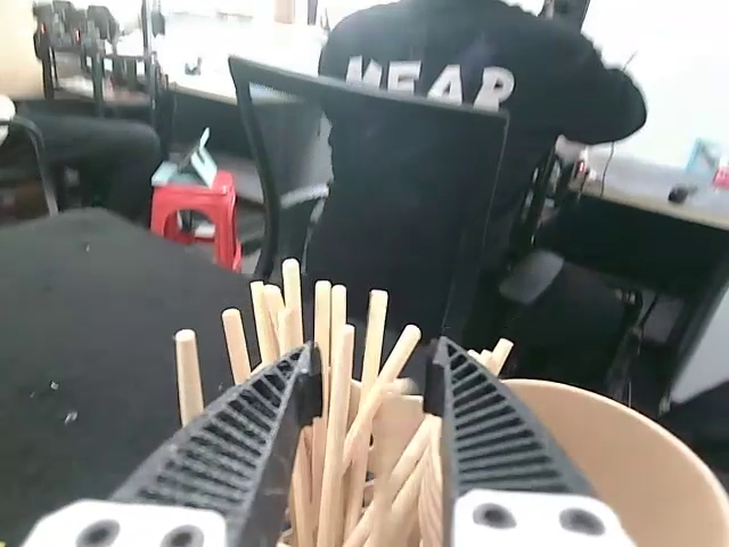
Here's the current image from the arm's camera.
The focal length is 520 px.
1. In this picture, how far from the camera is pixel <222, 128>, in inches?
roughly 68.5 inches
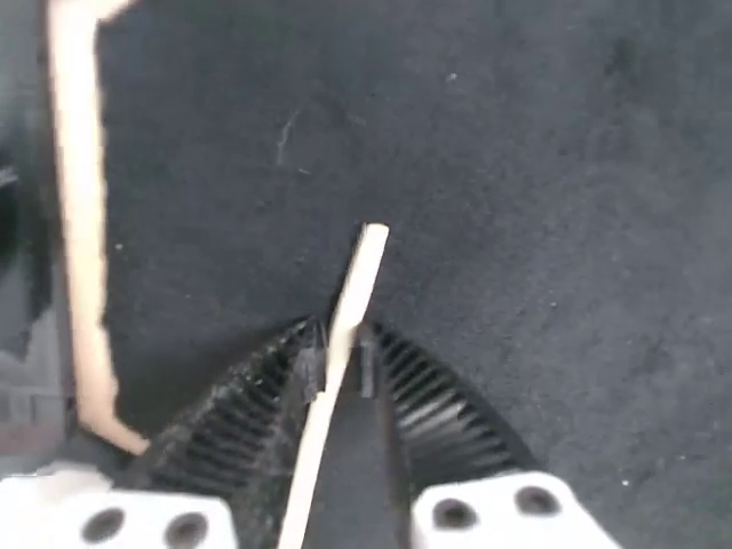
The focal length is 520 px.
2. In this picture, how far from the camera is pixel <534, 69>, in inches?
roughly 3.8 inches
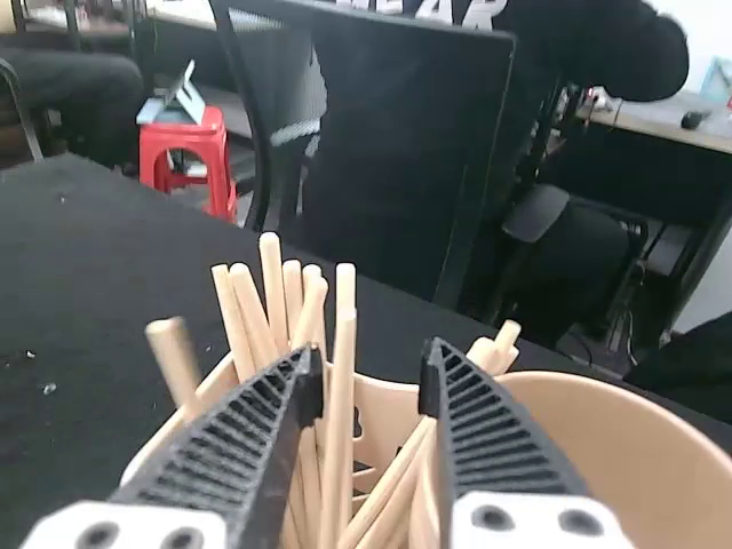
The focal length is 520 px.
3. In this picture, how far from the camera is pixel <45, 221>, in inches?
roughly 18.4 inches
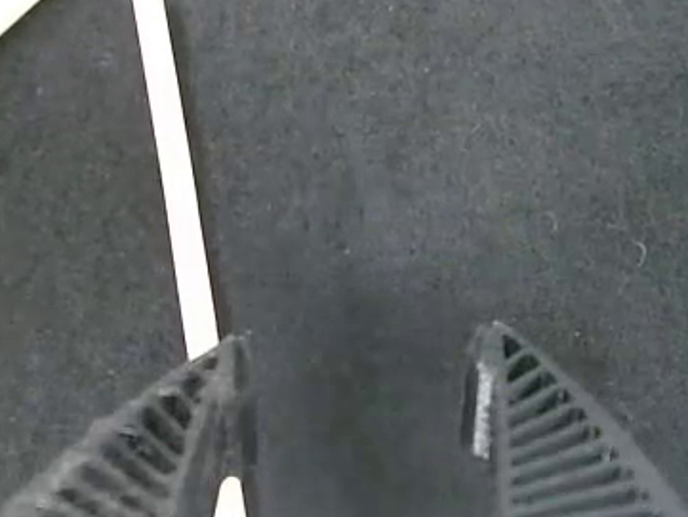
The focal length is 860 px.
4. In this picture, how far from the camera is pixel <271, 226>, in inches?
roughly 6.5 inches
